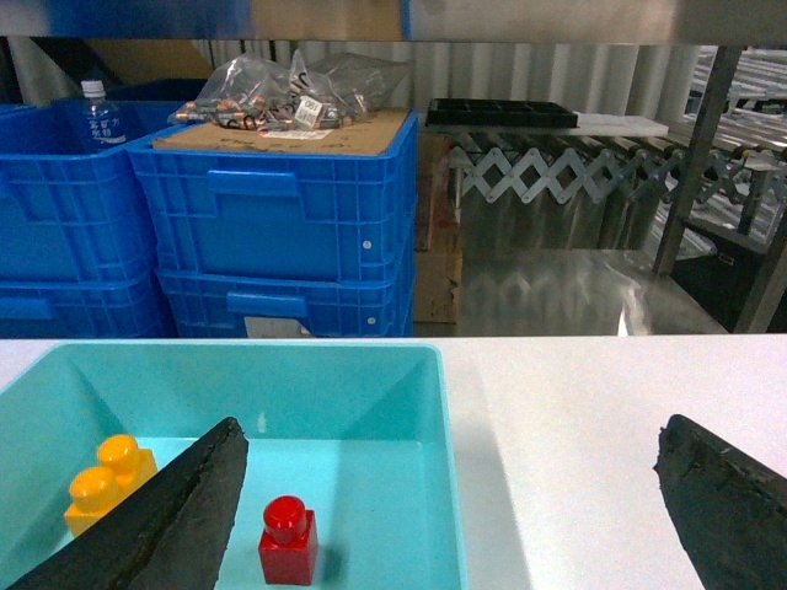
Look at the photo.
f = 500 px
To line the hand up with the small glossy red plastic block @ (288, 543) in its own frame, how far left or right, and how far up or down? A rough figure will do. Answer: Left 8 cm / down 21 cm
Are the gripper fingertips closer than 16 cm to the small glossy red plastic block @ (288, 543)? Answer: No
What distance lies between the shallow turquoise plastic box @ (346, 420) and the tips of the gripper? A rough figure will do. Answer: About 35 cm
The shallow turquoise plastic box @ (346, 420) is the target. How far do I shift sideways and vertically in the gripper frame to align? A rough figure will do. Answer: Left 6 cm / down 23 cm
